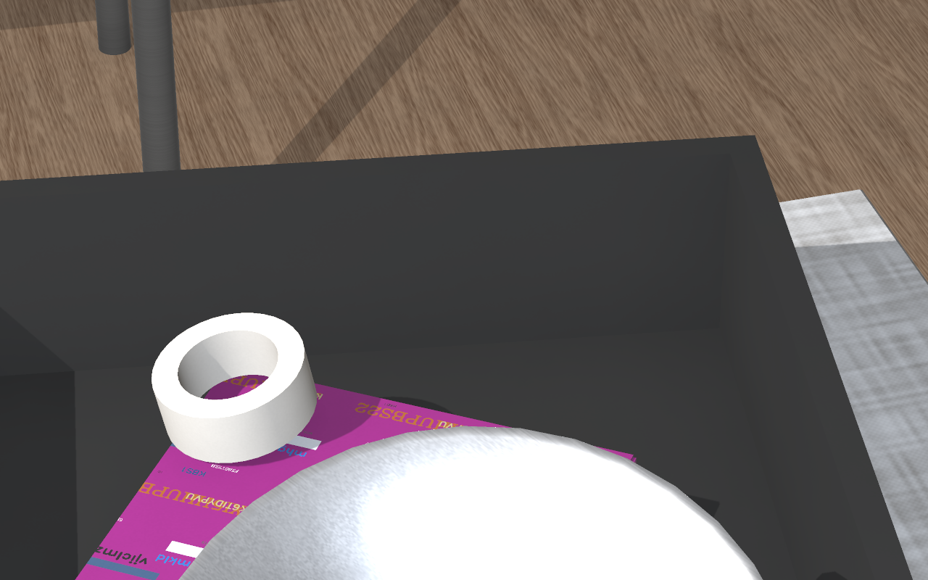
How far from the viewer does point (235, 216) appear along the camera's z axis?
1013mm

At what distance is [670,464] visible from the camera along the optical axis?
100.1 cm

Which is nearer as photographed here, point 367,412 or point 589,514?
point 589,514

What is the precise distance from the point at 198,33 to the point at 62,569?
1.735 meters

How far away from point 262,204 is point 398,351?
7.7cm

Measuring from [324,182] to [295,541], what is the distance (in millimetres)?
201

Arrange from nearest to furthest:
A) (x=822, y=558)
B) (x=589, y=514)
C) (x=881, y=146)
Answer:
(x=589, y=514)
(x=822, y=558)
(x=881, y=146)

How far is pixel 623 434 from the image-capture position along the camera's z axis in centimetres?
101.4

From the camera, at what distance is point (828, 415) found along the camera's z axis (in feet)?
2.968

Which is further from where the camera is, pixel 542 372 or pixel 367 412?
pixel 542 372

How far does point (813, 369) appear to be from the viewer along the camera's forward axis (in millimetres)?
923

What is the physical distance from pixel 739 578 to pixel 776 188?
5.475 ft

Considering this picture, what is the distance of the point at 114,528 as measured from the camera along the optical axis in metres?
0.923

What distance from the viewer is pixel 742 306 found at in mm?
1016

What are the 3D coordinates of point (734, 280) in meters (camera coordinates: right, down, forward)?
(0.091, -0.003, 1.028)

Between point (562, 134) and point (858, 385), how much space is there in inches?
59.00

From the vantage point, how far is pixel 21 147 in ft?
8.243

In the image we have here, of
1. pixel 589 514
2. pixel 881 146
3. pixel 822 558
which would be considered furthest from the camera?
pixel 881 146

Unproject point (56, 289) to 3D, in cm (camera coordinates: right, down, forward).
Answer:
(-13.6, 0.0, 102.1)

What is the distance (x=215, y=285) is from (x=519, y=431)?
216 millimetres

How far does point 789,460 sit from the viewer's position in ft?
3.130

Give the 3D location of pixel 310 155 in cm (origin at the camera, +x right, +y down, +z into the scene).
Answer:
(-12.5, -11.0, 250.3)

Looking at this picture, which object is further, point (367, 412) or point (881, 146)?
point (881, 146)
